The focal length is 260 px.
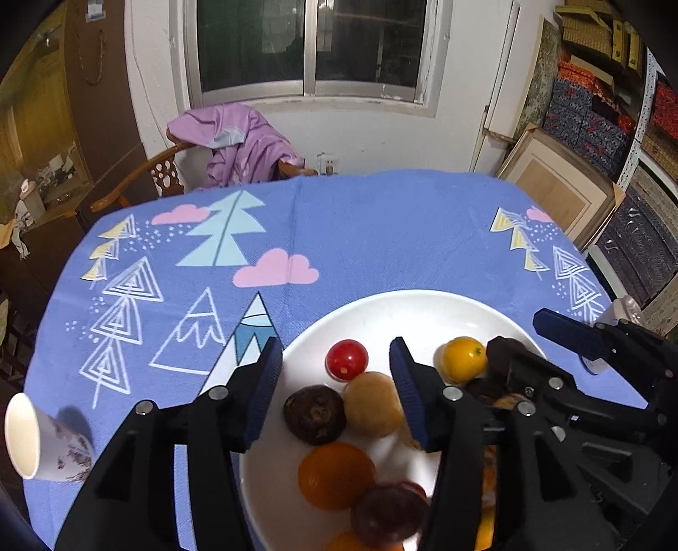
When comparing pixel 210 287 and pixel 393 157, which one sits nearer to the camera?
pixel 210 287

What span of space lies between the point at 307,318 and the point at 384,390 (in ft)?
0.34

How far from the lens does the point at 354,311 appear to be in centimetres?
19.7

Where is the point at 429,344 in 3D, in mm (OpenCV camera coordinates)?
(79, 55, 203)

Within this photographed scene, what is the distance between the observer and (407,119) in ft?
3.30

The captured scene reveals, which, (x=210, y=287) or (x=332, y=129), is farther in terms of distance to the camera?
(x=332, y=129)

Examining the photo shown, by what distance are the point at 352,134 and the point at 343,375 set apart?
1140mm

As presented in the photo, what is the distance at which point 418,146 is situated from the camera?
3.649ft

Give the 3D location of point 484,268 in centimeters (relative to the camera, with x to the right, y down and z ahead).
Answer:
(18.2, -1.4, 28.0)

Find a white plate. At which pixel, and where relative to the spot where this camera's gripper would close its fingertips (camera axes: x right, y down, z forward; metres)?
(415, 309), offset (0.067, -0.010, 0.077)

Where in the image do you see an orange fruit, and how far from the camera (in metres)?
(335,475), 0.111 metres

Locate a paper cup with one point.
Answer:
[38, 437]

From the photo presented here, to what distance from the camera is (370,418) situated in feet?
0.46

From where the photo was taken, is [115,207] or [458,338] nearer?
[458,338]

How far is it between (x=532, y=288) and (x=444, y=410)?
0.969 feet

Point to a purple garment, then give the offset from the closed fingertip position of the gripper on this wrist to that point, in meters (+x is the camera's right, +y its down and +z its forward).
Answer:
[242,144], offset (-0.297, -0.467, 0.587)

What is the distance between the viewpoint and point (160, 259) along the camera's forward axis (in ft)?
0.87

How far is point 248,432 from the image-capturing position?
6.9 cm

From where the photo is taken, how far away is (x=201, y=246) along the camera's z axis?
280 millimetres

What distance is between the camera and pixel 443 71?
82.0 cm

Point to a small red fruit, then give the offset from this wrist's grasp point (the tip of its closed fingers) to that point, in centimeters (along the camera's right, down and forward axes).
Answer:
(346,359), offset (0.8, 1.9, 4.0)

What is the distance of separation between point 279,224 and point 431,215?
8.03 inches
